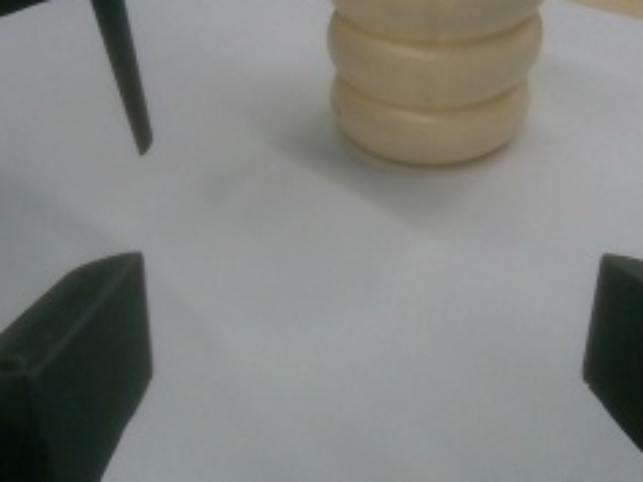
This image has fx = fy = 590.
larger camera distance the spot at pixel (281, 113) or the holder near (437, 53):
spot at pixel (281, 113)
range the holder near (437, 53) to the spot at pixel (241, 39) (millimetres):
204
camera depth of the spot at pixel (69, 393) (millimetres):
72
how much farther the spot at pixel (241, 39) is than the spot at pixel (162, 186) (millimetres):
117
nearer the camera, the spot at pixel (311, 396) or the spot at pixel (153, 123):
spot at pixel (311, 396)
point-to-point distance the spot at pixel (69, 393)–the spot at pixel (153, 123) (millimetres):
290
